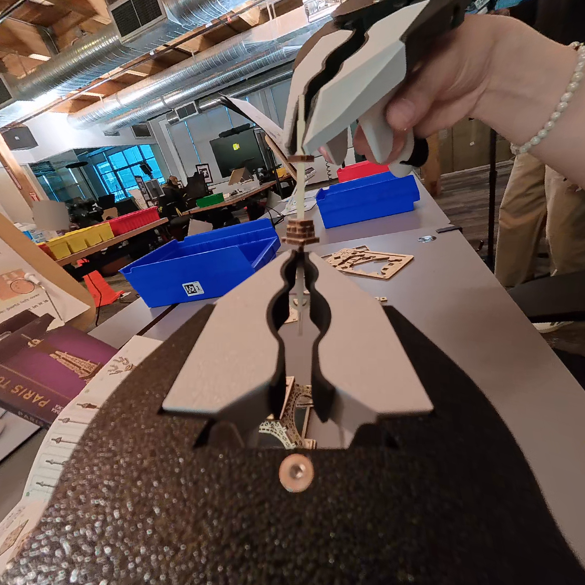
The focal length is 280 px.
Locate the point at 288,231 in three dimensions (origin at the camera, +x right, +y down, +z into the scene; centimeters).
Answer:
(-0.1, -3.1, 13.7)

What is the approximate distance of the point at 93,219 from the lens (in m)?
2.176

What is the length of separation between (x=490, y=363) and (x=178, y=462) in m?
0.294

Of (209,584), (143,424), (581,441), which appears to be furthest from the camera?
(581,441)

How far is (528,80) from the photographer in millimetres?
188

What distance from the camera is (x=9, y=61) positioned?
423.7 cm

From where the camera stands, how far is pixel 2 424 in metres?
0.380

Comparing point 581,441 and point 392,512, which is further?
point 581,441

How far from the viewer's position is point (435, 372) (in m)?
0.074

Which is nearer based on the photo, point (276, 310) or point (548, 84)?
point (276, 310)

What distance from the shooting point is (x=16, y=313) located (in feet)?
1.122

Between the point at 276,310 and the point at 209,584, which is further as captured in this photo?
the point at 276,310

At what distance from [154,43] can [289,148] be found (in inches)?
181.60

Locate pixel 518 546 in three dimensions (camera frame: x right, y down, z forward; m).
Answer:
(0.034, 0.038, 0.043)

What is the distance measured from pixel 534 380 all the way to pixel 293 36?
20.850 feet

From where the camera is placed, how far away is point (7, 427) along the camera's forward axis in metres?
0.378

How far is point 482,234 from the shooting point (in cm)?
223.1

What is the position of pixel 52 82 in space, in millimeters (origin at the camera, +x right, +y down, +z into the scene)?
(-3218, -2846, 3713)

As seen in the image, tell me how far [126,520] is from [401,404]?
0.057 meters

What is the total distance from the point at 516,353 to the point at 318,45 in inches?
11.89

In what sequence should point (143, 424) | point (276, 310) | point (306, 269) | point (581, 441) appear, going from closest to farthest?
point (143, 424) → point (276, 310) → point (306, 269) → point (581, 441)

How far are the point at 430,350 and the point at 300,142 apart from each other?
103mm

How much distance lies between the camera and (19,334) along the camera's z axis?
0.312 metres
